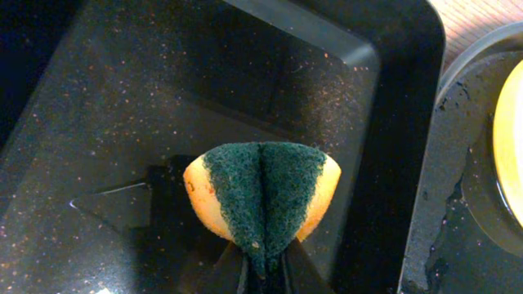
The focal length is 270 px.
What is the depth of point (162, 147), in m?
0.133
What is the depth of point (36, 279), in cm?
11.1
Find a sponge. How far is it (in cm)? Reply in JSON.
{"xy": [260, 184], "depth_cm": 8.2}
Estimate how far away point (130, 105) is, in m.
0.130
